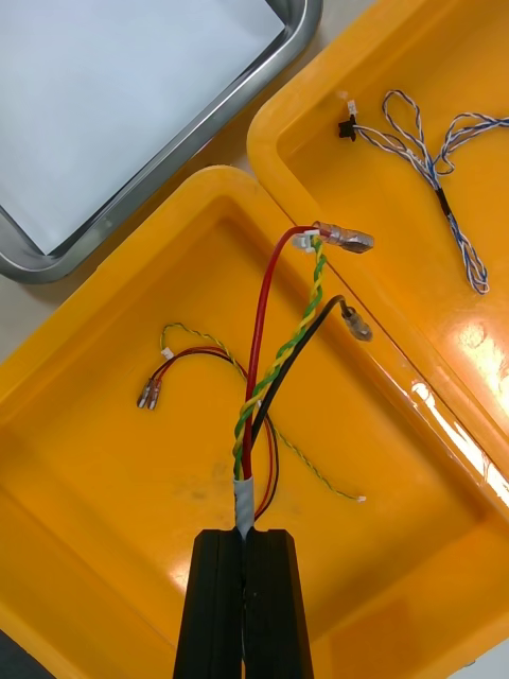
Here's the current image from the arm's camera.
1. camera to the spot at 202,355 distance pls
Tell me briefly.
It's about 29.6 centimetres away.
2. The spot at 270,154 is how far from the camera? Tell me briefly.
It's about 21.1 centimetres away.
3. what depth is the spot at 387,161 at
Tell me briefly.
27.1 centimetres from the camera.
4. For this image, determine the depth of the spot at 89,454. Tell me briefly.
The spot at 89,454 sits about 31.2 centimetres away.
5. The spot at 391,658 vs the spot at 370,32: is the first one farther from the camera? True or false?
True.
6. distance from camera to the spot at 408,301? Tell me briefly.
That's 28.9 centimetres.
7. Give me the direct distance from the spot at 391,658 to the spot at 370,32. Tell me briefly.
I'd say 38.6 centimetres.
